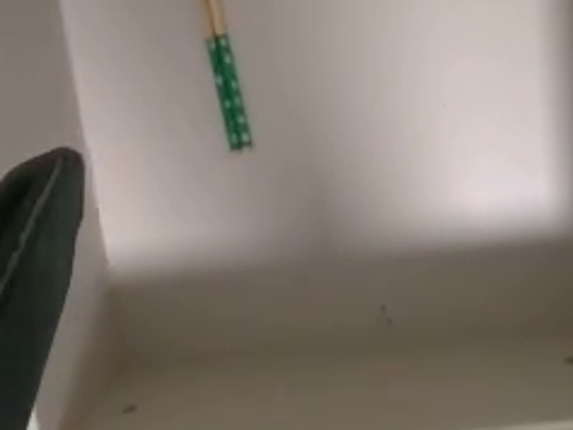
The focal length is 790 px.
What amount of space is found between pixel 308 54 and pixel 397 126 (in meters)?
0.068

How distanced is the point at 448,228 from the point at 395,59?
110mm

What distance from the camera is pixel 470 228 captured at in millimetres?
483

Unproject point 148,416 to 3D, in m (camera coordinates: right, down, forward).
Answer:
(-0.078, 0.116, 0.461)

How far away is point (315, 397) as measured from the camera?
17.86 inches

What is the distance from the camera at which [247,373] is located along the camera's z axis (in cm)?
49.4

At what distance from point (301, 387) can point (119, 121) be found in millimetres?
194

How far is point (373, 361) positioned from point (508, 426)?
0.356 feet

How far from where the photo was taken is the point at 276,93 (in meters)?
0.467

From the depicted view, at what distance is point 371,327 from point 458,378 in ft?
0.258

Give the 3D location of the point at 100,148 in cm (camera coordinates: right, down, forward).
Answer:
(-11.4, -4.1, 49.3)

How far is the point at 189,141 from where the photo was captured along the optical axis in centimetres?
48.4

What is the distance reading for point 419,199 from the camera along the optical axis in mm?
480

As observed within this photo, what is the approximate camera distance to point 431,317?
0.505 meters

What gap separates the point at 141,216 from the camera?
0.507m

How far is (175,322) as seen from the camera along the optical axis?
525 mm

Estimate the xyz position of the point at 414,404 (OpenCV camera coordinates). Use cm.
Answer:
(7.0, 10.3, 43.0)

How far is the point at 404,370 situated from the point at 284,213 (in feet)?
0.395
